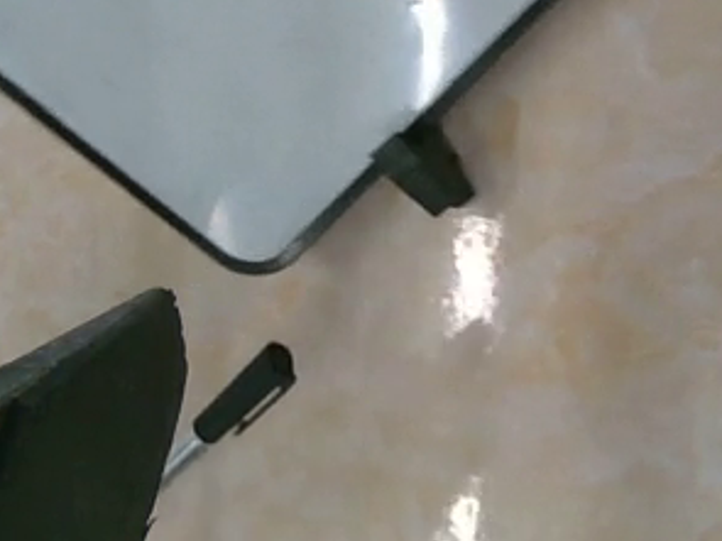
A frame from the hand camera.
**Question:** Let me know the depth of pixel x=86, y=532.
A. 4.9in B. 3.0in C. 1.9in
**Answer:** A

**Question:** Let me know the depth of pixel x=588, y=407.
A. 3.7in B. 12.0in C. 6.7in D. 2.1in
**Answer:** B

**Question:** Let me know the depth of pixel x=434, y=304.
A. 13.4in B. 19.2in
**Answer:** A

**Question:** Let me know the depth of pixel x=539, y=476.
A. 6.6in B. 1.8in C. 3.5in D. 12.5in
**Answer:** D

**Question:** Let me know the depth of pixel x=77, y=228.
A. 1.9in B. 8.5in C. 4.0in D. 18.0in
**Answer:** D

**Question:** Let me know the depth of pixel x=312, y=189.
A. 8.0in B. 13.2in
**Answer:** B

